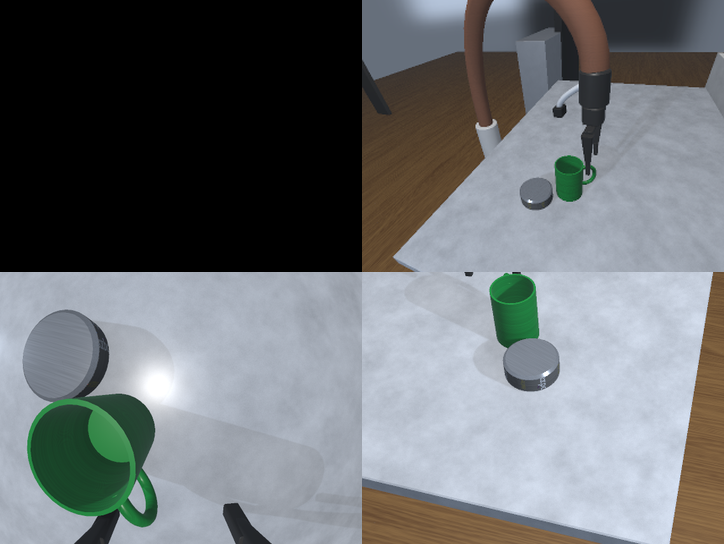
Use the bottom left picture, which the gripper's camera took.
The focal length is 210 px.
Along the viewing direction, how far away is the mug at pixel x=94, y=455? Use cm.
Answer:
Its depth is about 18.4 centimetres.
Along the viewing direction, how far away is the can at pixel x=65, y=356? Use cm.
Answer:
Its depth is about 15.4 centimetres.
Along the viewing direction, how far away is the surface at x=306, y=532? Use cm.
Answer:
Its depth is about 21.3 centimetres.
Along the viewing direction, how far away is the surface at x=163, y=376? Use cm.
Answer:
Its depth is about 19.2 centimetres.
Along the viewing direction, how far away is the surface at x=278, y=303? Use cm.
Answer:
Its depth is about 18.7 centimetres.
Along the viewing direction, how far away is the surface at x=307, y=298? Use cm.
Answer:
Its depth is about 18.6 centimetres.
